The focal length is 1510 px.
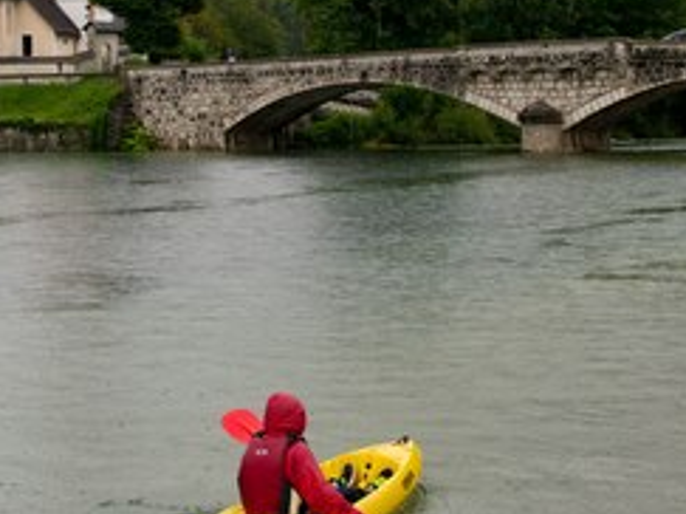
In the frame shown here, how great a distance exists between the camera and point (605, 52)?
65789mm

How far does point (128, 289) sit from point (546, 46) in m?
43.4

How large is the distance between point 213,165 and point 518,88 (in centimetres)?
1442

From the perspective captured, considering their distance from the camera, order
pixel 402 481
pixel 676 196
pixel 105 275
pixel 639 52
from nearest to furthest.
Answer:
1. pixel 402 481
2. pixel 105 275
3. pixel 676 196
4. pixel 639 52

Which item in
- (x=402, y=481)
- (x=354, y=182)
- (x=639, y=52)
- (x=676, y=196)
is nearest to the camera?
(x=402, y=481)

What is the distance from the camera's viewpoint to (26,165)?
65.3m

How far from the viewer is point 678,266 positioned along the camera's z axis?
28.8 metres

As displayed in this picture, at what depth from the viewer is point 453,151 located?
76.7 metres

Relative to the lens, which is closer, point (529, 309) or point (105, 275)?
point (529, 309)

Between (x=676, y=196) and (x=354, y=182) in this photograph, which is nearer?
(x=676, y=196)

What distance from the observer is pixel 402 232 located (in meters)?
36.0

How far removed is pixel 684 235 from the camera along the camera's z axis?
33.8 m

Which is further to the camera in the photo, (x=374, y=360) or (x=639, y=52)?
(x=639, y=52)

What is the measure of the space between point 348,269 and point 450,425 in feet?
43.2

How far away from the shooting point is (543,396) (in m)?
18.0

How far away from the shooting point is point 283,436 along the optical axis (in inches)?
482

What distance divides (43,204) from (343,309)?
21690mm

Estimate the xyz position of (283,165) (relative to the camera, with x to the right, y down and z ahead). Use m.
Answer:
(-2.61, -4.04, 65.98)

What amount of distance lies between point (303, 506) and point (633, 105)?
5830cm

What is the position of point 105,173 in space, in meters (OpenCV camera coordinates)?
(-9.37, -3.28, 59.01)

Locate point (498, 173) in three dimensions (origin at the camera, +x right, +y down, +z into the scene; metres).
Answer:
(5.73, -3.11, 56.18)

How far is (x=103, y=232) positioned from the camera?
3646 centimetres

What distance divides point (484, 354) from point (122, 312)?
677 centimetres
